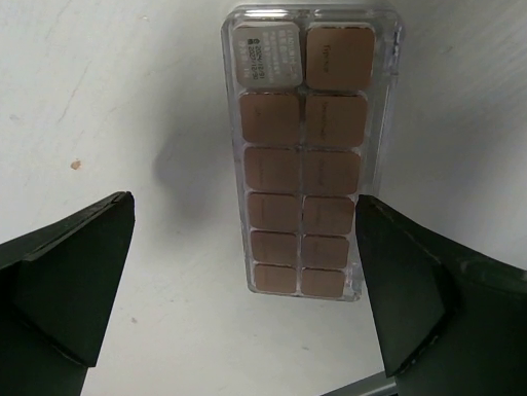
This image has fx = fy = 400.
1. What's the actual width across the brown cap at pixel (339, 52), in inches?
Roughly 0.7 in
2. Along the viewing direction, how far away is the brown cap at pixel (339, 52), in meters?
Roughly 0.113 m
